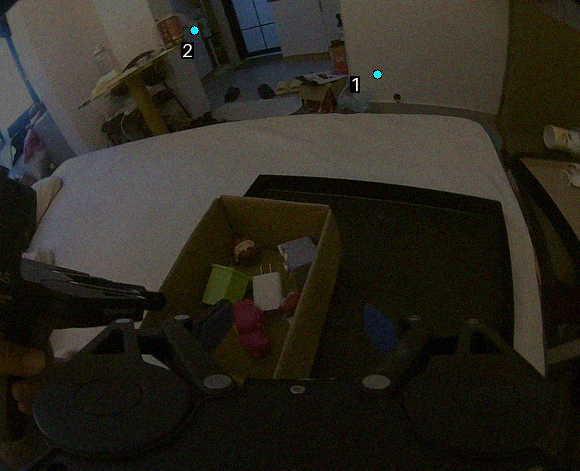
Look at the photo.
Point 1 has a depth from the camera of 49.3 inches.
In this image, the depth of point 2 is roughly 81.8 inches.
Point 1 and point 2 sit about 85.7 inches from each other.
